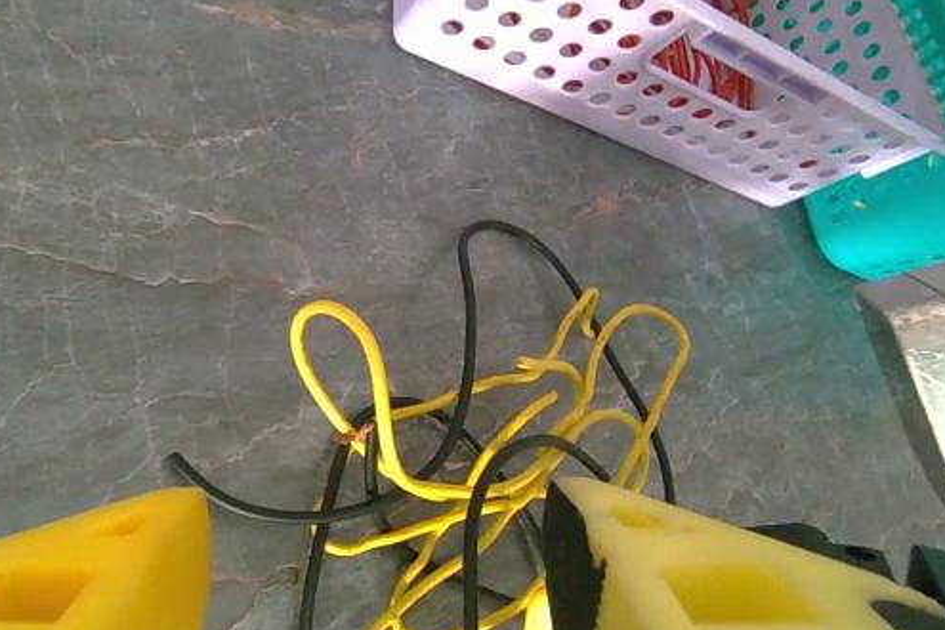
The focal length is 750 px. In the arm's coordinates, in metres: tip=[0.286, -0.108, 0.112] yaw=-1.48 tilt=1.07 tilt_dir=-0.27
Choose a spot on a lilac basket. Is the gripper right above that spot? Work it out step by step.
Lilac basket: pixel (623, 42)
Spot straight below the gripper: (136, 585)
Gap right in the picture ~ 0.139 m
Gap up in the picture ~ 0.187 m
Picture right, in the arm's axes = (cos(yaw), sin(yaw)) = (cos(-1.48), sin(-1.48)) = (0.091, -0.996)
Picture up, in the arm's axes = (-sin(yaw), cos(yaw)) = (0.996, 0.091)
Move = gap right * picture right + gap up * picture up = 0.139 * (0.091, -0.996) + 0.187 * (0.996, 0.091) = (0.199, -0.121) m
Target = tip + move = (0.286, -0.108) + (0.199, -0.121) = (0.485, -0.229) m
Length of the move = sqrt(0.199**2 + (-0.121)**2) = 0.233 m
Lined up (within 0.02 m)? 0.233 >= 0.02, so no
